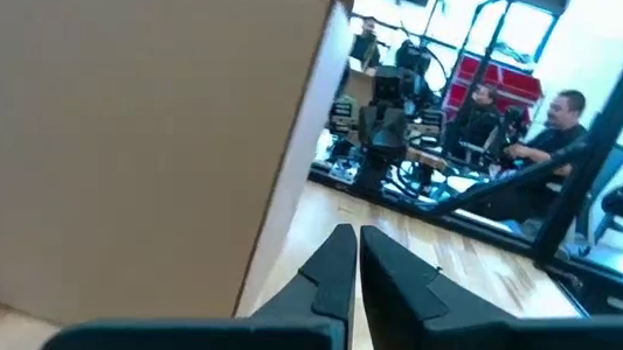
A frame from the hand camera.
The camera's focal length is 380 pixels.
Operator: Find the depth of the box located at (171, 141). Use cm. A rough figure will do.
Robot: Approx. 24 cm.
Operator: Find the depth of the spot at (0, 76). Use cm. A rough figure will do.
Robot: Approx. 25 cm.
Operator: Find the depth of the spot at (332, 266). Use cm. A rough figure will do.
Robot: Approx. 8 cm.
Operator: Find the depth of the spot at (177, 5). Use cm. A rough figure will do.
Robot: Approx. 22 cm.
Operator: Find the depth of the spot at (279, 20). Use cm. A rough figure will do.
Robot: Approx. 22 cm.
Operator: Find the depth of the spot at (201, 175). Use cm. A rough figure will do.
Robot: Approx. 25 cm.
